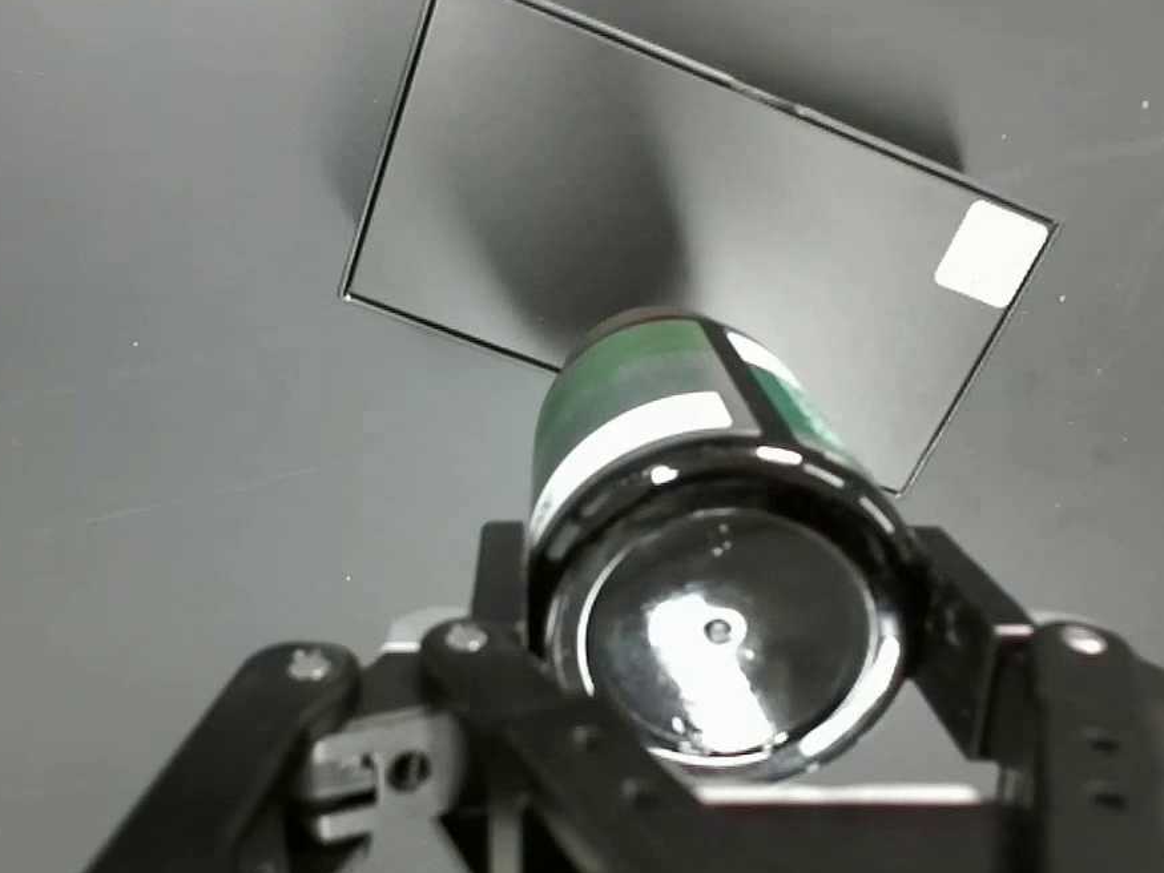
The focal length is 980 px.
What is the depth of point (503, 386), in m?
0.397
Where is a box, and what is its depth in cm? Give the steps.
Pixel: (800, 213)
Opposite edges: (390, 127), (988, 345)
Size in the image = √((988 − 390)² + (345 − 127)²) = 636 px
True size ≈ 19.9 cm
Depth = focal length × true size ÷ size in the image = 980 × 19.9 ÷ 636 = 30.7 cm
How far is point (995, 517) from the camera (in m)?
0.421
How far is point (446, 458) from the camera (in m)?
0.409
